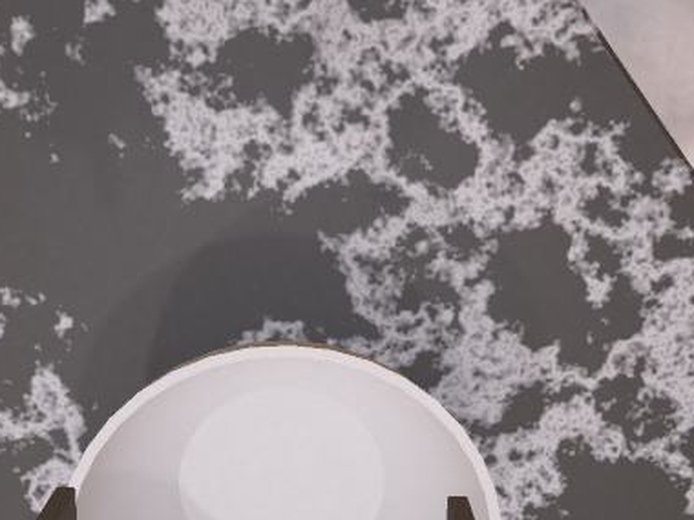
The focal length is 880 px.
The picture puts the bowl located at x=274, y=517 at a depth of 28.0 cm.
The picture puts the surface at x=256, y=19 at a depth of 24.3 cm.
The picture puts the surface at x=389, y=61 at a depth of 24.9 cm.
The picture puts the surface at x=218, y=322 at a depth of 26.6 cm.
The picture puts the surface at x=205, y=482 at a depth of 27.5 cm.
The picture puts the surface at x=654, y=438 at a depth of 28.6 cm.
